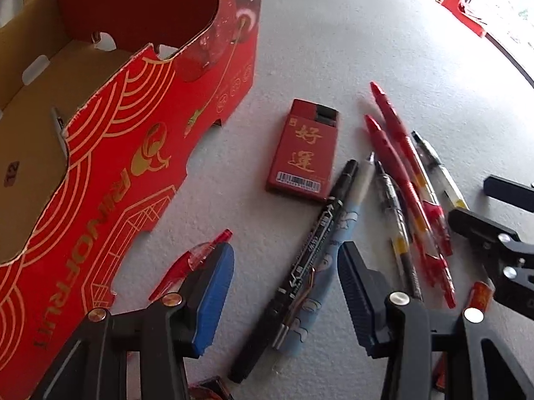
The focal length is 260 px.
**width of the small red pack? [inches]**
1.3 inches

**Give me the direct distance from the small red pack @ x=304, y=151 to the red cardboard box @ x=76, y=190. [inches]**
4.7 inches

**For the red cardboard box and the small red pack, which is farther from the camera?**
the small red pack

